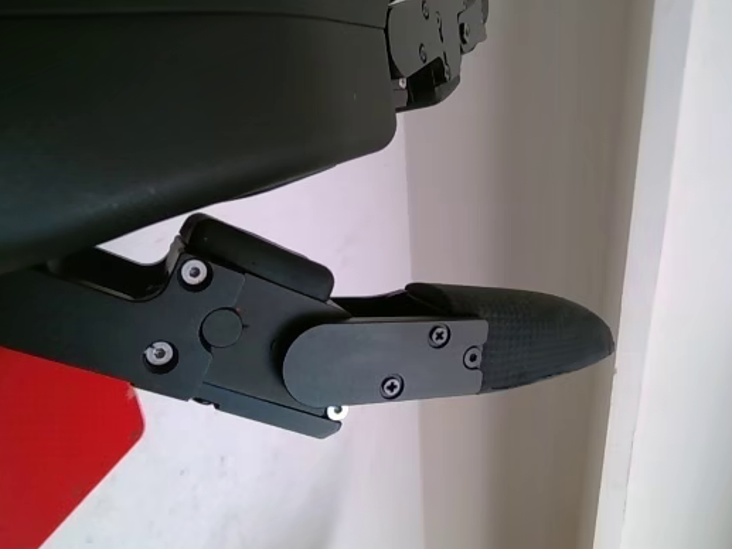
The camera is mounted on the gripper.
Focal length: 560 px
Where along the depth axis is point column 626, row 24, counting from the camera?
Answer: 303 mm
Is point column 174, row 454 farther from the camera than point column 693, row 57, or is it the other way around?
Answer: Point column 693, row 57
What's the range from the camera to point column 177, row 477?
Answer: 182 mm
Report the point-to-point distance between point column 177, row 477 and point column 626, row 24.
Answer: 313 mm
